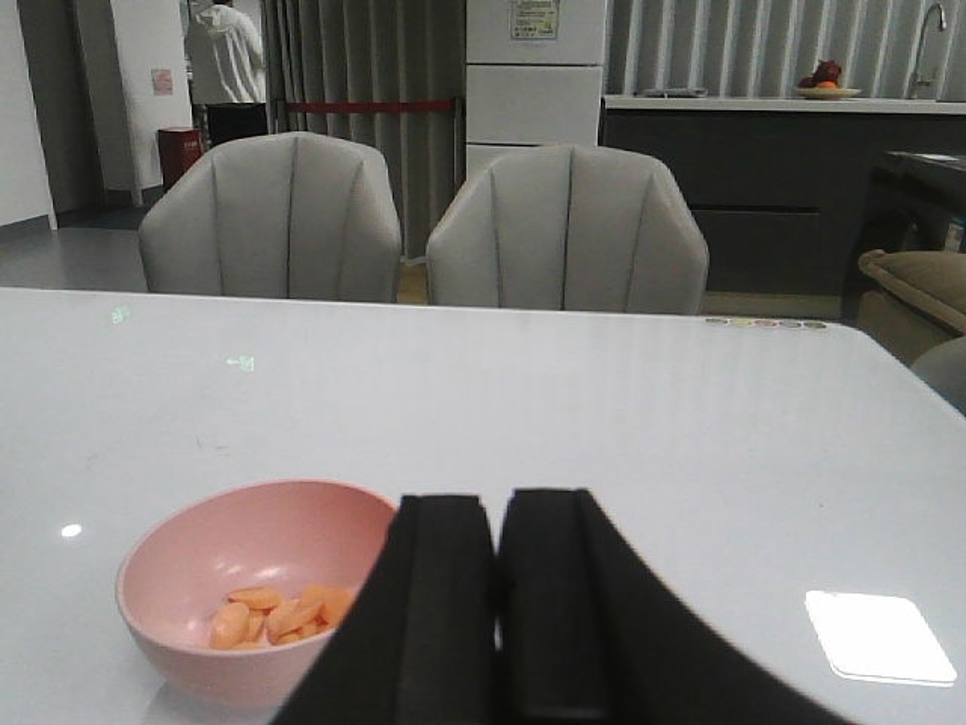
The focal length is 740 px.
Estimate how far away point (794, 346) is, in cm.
81.5
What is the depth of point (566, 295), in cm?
135.4
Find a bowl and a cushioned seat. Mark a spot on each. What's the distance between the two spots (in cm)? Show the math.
Bowl: at (283, 535), depth: about 41.3 cm
Cushioned seat: at (287, 215), depth: about 142.9 cm
Offset in the image plane: about 43.9 cm
Depth offset = 142.9 - 41.3 = 101.6 cm
Straight-line distance = sqrt(offset in the image plane^2 + depth offset^2) = sqrt(43.9^2 + 101.6^2) = 110.7 cm
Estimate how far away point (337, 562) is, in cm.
41.1
